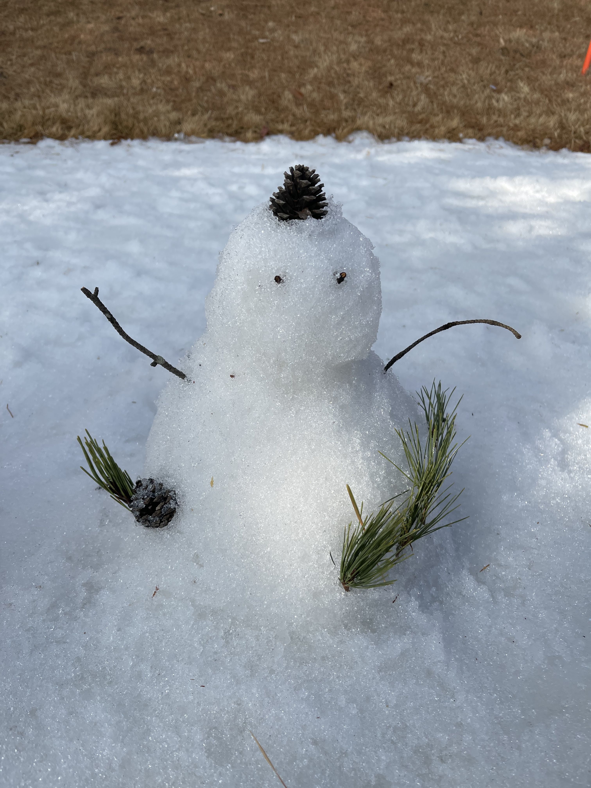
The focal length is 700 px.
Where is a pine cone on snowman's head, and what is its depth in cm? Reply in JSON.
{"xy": [299, 195], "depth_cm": 58.7}
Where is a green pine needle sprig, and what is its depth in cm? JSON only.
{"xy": [416, 505], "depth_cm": 67.4}
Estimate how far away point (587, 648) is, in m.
0.681
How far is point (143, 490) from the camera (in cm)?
69.1
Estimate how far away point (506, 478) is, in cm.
83.5
